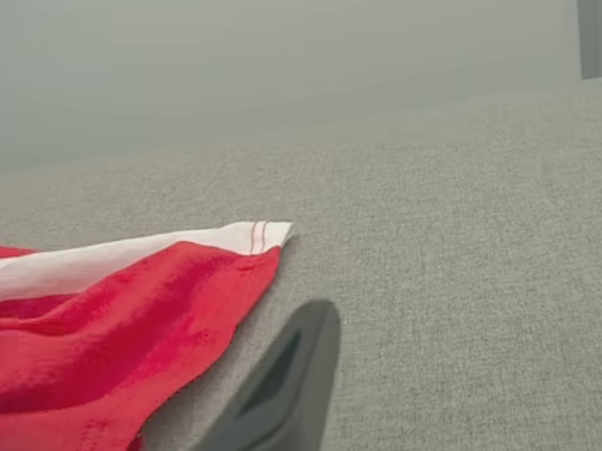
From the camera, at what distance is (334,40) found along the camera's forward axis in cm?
77.6

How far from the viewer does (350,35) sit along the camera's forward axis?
770 millimetres

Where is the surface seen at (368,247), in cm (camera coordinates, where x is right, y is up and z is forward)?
(3.1, -1.0, 32.4)

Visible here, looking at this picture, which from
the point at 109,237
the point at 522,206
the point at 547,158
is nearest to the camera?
the point at 522,206

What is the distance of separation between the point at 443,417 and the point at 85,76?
0.717 meters

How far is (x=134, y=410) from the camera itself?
25.7 cm

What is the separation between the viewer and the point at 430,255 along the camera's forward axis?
0.306 meters

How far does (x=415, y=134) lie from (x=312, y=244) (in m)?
0.131

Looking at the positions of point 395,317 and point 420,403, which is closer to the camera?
point 420,403

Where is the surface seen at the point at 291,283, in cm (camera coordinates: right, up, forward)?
(-0.4, -2.6, 31.6)

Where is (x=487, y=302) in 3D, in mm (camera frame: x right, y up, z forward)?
(73, -31, 270)

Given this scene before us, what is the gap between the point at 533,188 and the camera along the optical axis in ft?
1.099

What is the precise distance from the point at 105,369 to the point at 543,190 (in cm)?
21.0

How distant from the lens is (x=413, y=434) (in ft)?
0.746

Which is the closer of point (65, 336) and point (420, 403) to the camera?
point (420, 403)

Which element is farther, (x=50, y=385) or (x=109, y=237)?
(x=109, y=237)

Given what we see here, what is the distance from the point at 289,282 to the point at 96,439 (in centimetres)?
10.1

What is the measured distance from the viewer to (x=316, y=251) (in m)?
0.333

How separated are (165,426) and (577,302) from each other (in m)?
0.160

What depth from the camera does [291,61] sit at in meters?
0.797

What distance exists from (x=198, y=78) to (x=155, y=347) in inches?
22.66

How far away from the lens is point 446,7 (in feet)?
2.413

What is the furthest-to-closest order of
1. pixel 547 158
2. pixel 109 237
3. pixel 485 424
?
pixel 109 237, pixel 547 158, pixel 485 424
